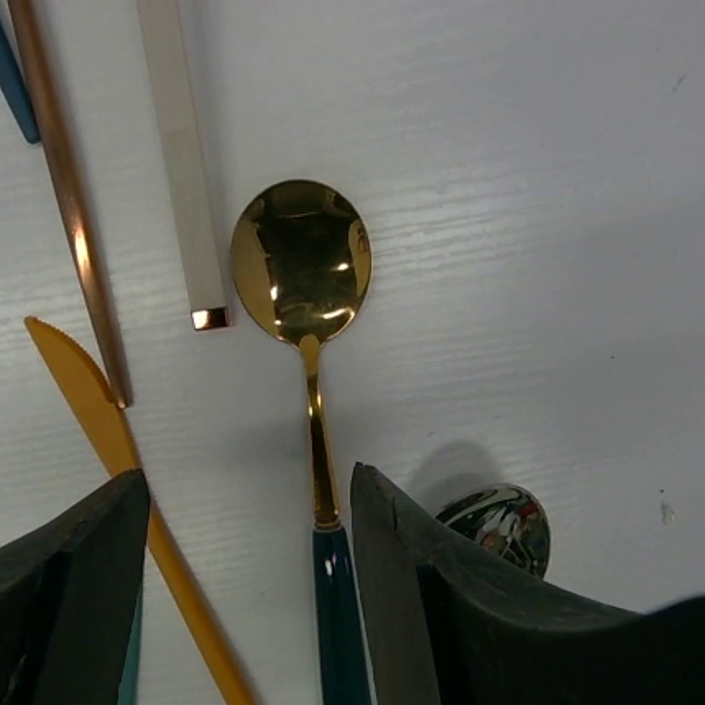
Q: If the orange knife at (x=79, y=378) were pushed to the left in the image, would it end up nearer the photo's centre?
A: no
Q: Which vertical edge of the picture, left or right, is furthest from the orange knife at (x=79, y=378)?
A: right
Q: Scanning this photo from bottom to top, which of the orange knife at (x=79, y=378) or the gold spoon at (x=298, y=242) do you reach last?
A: the gold spoon
